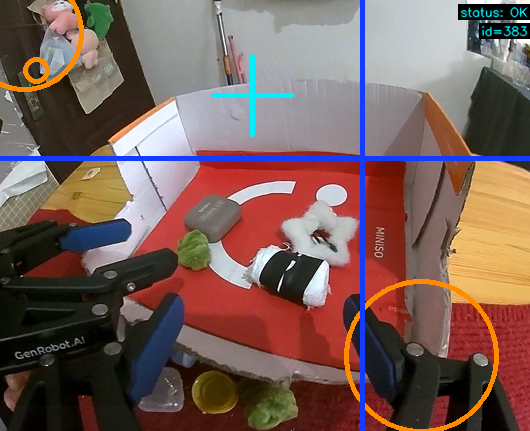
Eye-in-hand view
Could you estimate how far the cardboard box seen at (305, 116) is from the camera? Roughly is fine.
Roughly 0.25 metres from the viewpoint.
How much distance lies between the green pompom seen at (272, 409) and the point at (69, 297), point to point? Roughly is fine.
I'd say 0.12 metres.
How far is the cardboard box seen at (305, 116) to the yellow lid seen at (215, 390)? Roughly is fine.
0.25 metres
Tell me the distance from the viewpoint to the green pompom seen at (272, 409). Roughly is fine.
That's 0.11 metres.
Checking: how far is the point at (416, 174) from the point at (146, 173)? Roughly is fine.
They're about 0.29 metres apart.
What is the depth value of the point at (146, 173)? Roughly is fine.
That's 0.25 metres.
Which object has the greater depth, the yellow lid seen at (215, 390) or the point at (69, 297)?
The yellow lid seen at (215, 390), I'd say.
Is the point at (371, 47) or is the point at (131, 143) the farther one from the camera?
The point at (371, 47).
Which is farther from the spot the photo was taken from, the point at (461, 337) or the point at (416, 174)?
The farther one is the point at (416, 174).
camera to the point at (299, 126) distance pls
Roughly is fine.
0.25 metres from the camera.
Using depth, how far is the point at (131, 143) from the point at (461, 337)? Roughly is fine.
About 0.34 metres.
